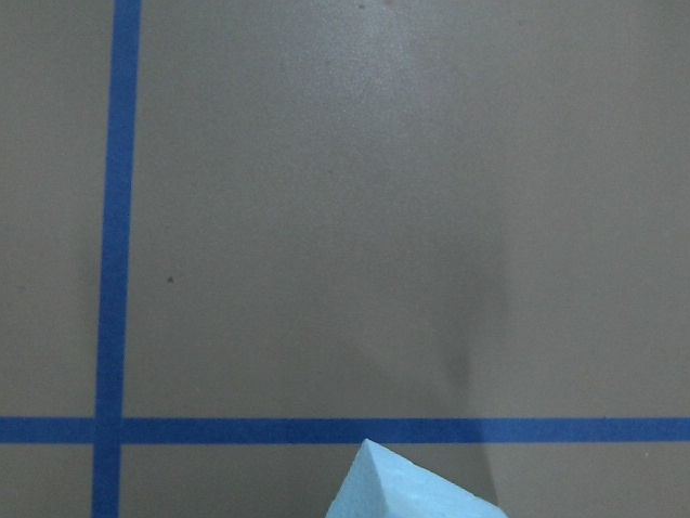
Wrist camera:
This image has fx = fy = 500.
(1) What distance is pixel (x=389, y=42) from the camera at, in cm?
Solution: 19.8cm
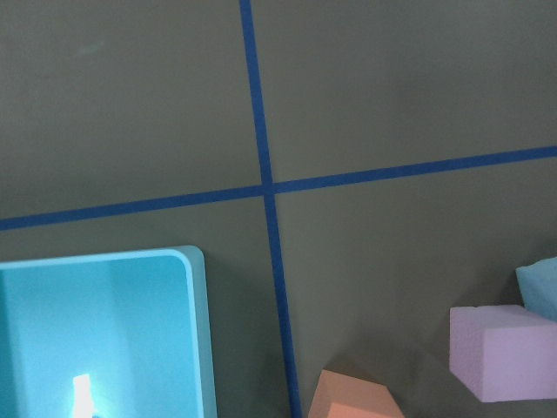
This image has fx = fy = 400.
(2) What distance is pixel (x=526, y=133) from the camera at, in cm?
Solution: 37.3cm
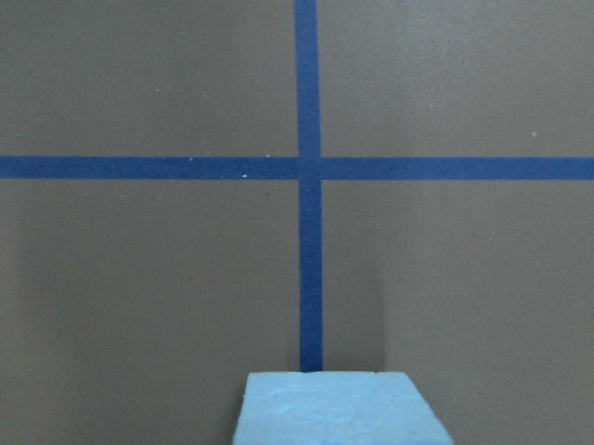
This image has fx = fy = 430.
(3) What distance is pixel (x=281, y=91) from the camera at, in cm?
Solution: 19.0cm
